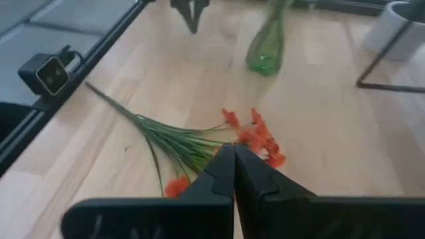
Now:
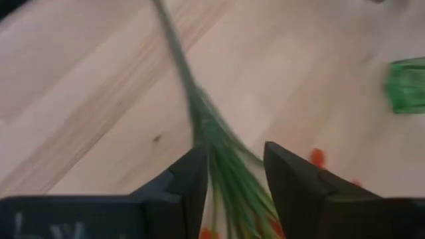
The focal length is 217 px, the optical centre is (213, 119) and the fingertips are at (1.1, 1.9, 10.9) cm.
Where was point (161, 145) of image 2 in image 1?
[129, 151]
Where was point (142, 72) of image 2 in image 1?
[106, 125]
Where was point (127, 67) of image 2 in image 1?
[98, 127]
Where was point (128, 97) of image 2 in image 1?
[103, 138]
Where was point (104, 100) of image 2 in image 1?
[91, 145]
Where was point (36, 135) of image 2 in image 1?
[59, 175]
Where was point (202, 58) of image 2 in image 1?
[135, 105]
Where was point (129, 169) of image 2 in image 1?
[116, 170]
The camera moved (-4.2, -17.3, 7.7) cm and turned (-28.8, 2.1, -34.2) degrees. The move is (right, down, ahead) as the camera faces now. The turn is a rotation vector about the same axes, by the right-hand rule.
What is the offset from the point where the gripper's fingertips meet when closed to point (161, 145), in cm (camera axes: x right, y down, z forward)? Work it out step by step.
Match in image 1: (129, 151)
Lens distortion: small
Without the rotation = (129, 151) rotated by (28.8, -2.1, 34.2) degrees = (141, -20)
Parallax in y = -20 - 145 = -165 px
Pixels from centre = -20 - 119 = -139 px
Depth = (focal length * move down - pixels from centre * move ahead) / parallax = (217 * (-17.3) - (-139) * 7.7) / (-165) = (-3754.1 - (-1070.3)) / (-165) = -2683.8 / (-165) = 16.3 cm
Right of the camera = (x - centre x) * depth / focal length = (161 - 213) * 16.3 / 217 = -3.9 cm
Down from the camera = (y - centre y) * depth / focal length = (145 - 119) * 16.3 / 217 = 2.0 cm
From the fingertips = (right, down, depth) - fingertips = (-3.9, 2.0, 16.3) - (1.1, 1.9, 10.9) = (-5.0, 0.1, 5.4) cm
Would the fingertips close on that exact spot? no
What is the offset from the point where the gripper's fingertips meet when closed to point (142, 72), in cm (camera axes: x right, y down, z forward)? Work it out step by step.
Match in image 1: (106, 125)
Lens distortion: small
Without the rotation = (106, 125) rotated by (28.8, -2.1, 34.2) degrees = (128, -71)
Parallax in y = -71 - 72 = -143 px
Pixels from centre = -71 - 119 = -190 px
Depth = (focal length * move down - pixels from centre * move ahead) / parallax = (217 * (-17.3) - (-190) * 7.7) / (-143) = (-3754.1 - (-1463)) / (-143) = -2291.1 / (-143) = 16.0 cm
Right of the camera = (x - centre x) * depth / focal length = (142 - 213) * 16.0 / 217 = -5.2 cm
Down from the camera = (y - centre y) * depth / focal length = (72 - 119) * 16.0 / 217 = -3.5 cm
From the fingertips = (right, down, depth) - fingertips = (-5.2, -3.5, 16.0) - (1.1, 1.9, 10.9) = (-6.3, -5.4, 5.1) cm
Would the fingertips close on that exact spot? no
